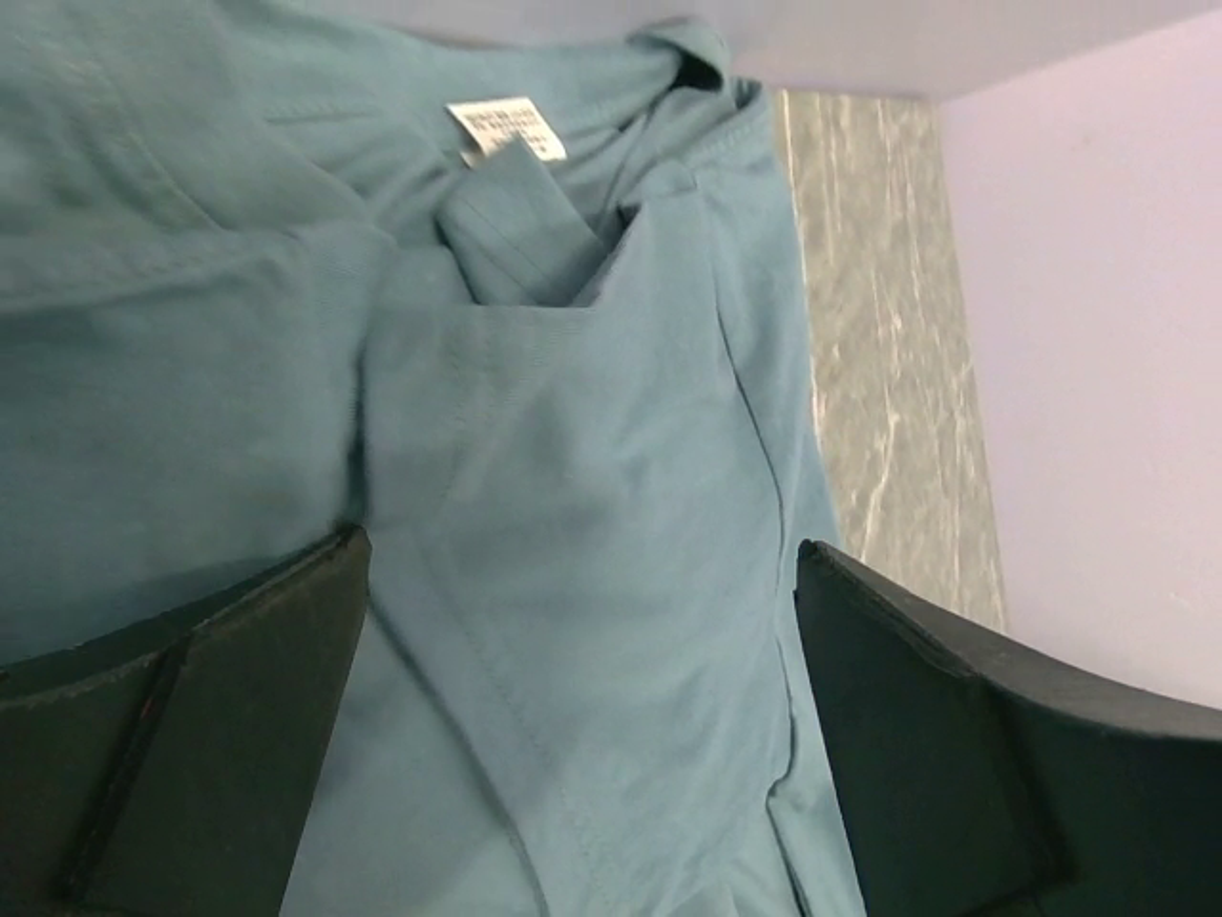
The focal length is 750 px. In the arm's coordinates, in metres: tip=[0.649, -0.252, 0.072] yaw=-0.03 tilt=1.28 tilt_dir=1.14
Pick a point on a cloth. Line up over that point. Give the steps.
Cloth: at (226, 396)
Where the gripper would land: (461, 558)
Offset right in the picture ≈ -0.061 m
Offset up in the picture ≈ 0.022 m
Picture right, in the arm's axes = (cos(yaw), sin(yaw)) = (cos(-0.03), sin(-0.03)) = (1.000, -0.030)
Picture up, in the arm's axes = (-sin(yaw), cos(yaw)) = (0.030, 1.000)
Move = offset right × picture right + offset up × picture up = -0.061 × (1.000, -0.030) + 0.022 × (0.030, 1.000) = (-0.060, 0.024) m
Target = tip + move = (0.649, -0.252) + (-0.060, 0.024) = (0.589, -0.228) m
Length of the move = √((-0.060)² + 0.024²) = 0.065 m
Already lined up (within 0.02 m)? 0.065 ≥ 0.02, so no
